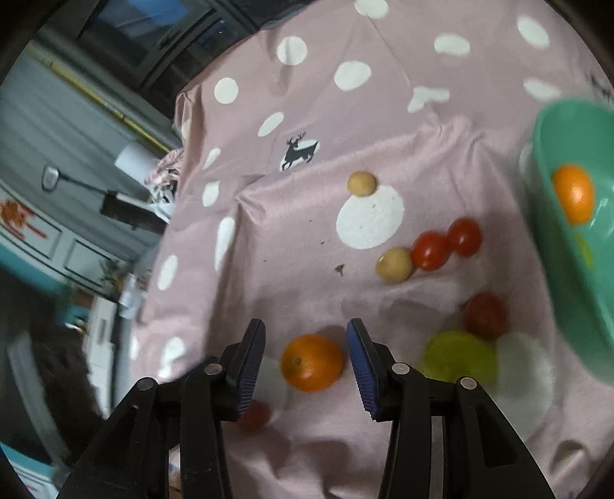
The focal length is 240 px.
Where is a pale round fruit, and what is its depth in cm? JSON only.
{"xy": [393, 265], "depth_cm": 15.4}
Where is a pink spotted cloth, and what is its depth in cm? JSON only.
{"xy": [427, 96], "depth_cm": 20.4}
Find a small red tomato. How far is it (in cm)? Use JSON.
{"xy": [463, 233], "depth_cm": 13.0}
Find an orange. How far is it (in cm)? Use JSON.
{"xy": [312, 361], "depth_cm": 14.2}
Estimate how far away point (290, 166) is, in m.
0.314
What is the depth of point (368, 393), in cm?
7.5
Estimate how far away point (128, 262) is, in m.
1.831
